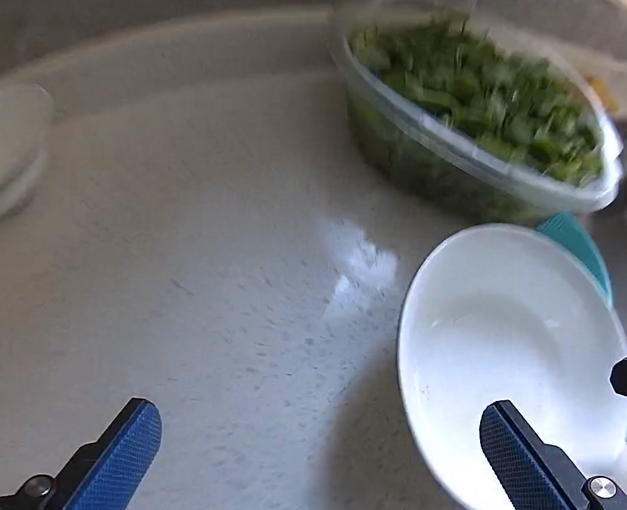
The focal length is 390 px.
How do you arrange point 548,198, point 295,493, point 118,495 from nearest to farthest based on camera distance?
point 118,495
point 295,493
point 548,198

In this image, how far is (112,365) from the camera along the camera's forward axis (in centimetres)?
16.7

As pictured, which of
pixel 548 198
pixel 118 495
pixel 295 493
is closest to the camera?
pixel 118 495

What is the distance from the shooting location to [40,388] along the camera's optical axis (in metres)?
0.154

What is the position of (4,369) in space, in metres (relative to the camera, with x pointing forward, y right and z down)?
(0.154, -0.170, 0.056)

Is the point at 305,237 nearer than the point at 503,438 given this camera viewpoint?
No

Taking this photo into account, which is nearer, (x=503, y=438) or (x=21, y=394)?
(x=503, y=438)

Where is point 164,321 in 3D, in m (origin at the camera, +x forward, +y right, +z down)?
(0.182, -0.075, 0.032)

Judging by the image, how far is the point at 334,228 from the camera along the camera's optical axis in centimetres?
22.3

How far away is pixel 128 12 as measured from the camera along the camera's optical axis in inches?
8.18

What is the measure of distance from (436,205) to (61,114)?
0.282 meters

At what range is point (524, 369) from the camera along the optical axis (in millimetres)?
191

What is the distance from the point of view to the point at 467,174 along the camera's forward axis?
0.687ft

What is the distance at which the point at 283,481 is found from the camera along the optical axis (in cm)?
15.2

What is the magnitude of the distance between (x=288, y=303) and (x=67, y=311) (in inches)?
4.79

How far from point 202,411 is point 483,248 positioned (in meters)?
0.162

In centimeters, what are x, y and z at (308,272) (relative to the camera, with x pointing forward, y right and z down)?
(20.7, -0.3, 0.9)

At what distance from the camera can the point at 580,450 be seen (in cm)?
15.3

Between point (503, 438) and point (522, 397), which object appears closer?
point (503, 438)

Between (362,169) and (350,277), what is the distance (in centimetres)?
8.2

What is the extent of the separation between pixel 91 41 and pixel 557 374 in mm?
373

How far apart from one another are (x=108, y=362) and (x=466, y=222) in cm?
22.7

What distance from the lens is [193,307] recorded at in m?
0.188
